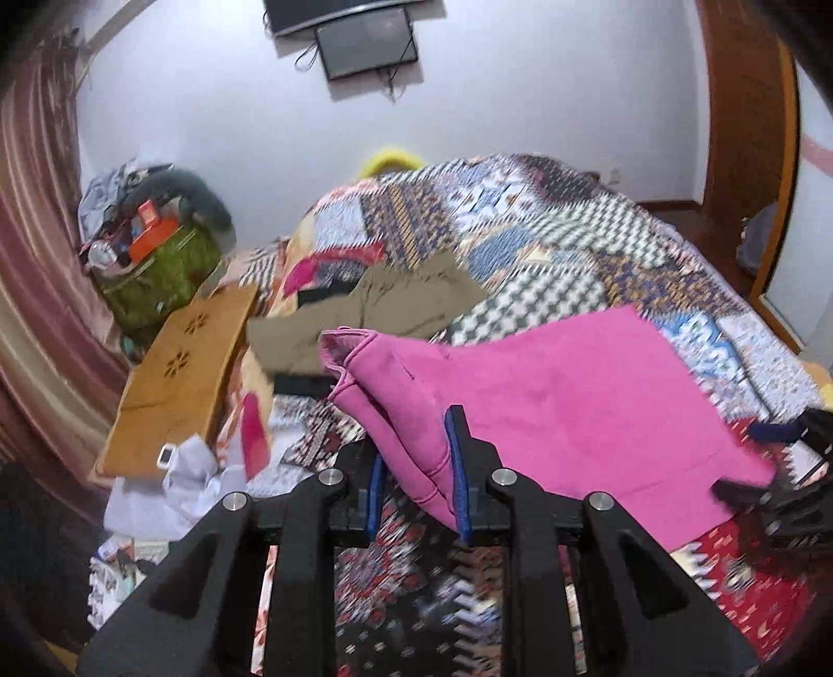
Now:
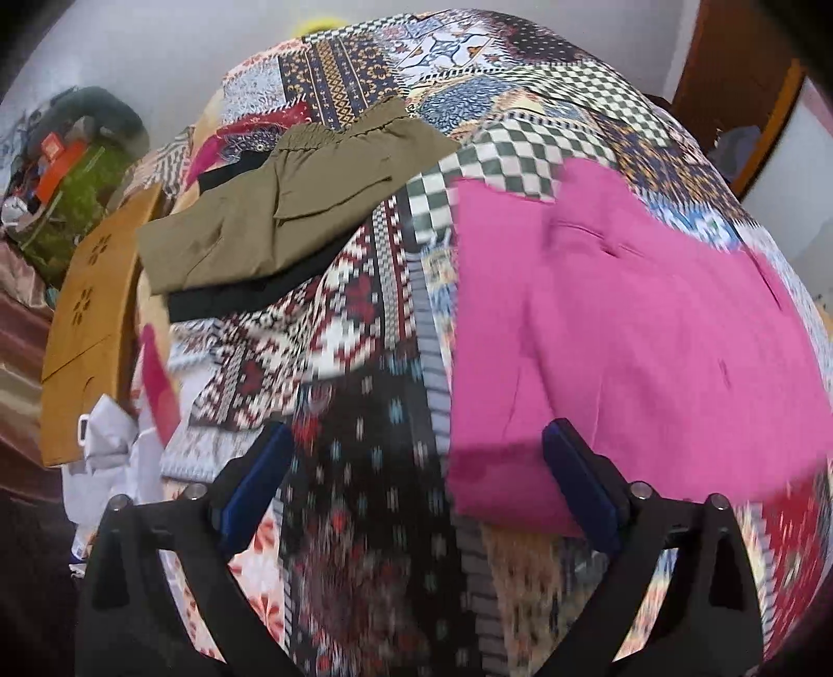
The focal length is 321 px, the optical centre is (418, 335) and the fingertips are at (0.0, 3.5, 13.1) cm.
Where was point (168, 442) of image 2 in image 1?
[256, 474]
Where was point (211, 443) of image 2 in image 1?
[296, 477]
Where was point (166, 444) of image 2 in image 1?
[253, 476]
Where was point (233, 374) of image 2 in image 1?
[319, 437]
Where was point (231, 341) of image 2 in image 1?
[320, 416]
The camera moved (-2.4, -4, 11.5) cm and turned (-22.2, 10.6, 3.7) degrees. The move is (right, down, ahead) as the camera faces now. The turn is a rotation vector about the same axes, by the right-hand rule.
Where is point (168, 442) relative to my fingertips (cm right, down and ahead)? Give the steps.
Same point in image 1: (256, 474)
Lens distortion: significant, but it mostly cancels in the depth
With the camera's turn undone = (256, 474) rotated by (22.2, -10.6, -3.7) degrees = (199, 361)
Shift in y = 361 - 442 = -81 px
Pixels from centre = 361 - 335 = 26 px
Depth = (focal length · move down - pixels from centre · move ahead) / shift = (321 · (-4) - 26 · 11.5) / (-81) = (-1284 - 299) / (-81) = -1583 / (-81) = 19.5 cm
Right of the camera ≈ -20.8 cm
Down from the camera ≈ 8.9 cm
From the fingertips = (right, down, depth) - fingertips = (-20.8, 8.9, 19.5) - (0.0, 3.5, 13.1) = (-20.8, 5.4, 6.4) cm
Between the fingers? no
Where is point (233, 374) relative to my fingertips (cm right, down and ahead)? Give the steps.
Same point in image 1: (319, 437)
Lens distortion: too large to triangulate
Estimated depth ≈ 23.9 cm
Right of the camera ≈ -15.8 cm
Down from the camera ≈ 3.4 cm
From the fingertips = (right, down, depth) - fingertips = (-15.8, 3.4, 23.9) - (0.0, 3.5, 13.1) = (-15.8, -0.1, 10.8) cm
Between the fingers? no
